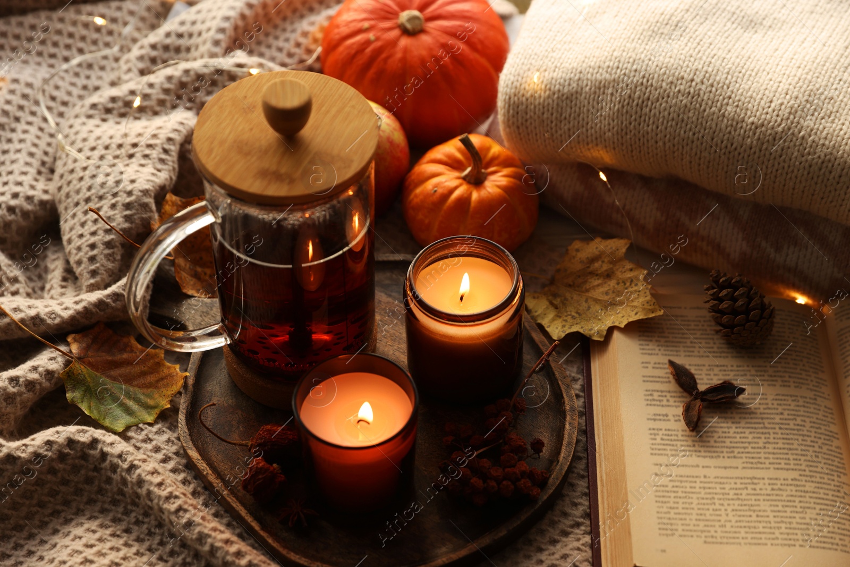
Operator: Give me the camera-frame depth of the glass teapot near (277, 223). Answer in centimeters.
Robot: 61.7 cm
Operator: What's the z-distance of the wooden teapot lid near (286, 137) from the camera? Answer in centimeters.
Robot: 58.6 cm
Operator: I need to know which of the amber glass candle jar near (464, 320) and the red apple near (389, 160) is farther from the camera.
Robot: the red apple
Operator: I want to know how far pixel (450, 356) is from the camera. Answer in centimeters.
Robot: 67.2 cm
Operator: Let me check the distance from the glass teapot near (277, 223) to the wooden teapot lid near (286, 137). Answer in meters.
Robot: 0.054 m
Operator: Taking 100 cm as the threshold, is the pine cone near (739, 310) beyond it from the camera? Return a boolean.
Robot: false
